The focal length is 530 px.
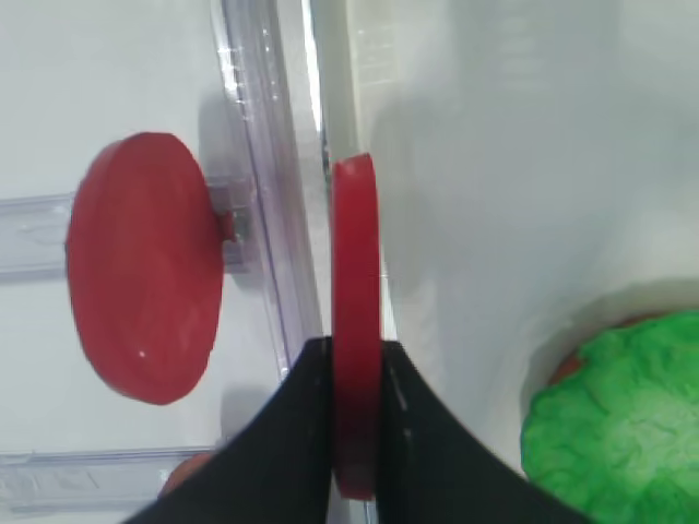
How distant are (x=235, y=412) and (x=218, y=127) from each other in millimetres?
129

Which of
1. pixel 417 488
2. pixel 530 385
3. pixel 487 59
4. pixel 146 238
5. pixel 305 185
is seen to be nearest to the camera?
pixel 417 488

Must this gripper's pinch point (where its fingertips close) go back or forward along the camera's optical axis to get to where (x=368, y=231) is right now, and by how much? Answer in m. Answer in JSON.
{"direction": "back", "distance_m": 0.022}

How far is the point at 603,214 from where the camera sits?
0.193m

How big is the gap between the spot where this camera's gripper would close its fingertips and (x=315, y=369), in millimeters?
23

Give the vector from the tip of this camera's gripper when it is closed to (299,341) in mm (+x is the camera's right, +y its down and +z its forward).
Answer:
(-22, 15, 102)

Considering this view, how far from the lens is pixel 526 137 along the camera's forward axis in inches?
7.26

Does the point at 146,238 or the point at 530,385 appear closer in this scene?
the point at 146,238

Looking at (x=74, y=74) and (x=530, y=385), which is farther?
(x=530, y=385)

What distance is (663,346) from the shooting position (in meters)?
0.189

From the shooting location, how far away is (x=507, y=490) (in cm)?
6.4

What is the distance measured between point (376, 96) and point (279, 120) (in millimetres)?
35

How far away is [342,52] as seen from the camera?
0.584ft

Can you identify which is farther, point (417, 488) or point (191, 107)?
point (191, 107)

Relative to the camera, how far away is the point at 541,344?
8.53 inches

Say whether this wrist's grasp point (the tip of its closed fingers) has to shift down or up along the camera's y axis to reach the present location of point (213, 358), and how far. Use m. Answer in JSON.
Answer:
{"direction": "down", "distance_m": 0.024}

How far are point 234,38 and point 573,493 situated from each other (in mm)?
220

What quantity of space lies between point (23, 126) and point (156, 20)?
6.6 cm

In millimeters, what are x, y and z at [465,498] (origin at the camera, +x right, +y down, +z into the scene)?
(13, 30, 62)

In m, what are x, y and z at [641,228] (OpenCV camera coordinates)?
(0.104, -0.003, 0.194)

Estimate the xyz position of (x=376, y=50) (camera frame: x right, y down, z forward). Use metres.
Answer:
(0.008, -0.062, 0.178)

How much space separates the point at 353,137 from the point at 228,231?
5.9 cm

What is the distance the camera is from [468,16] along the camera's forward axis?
0.171 metres

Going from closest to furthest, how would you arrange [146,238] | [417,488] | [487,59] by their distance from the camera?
[417,488]
[146,238]
[487,59]

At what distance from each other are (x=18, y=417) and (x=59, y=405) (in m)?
0.023

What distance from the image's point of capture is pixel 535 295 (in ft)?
0.683

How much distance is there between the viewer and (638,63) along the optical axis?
0.172 metres
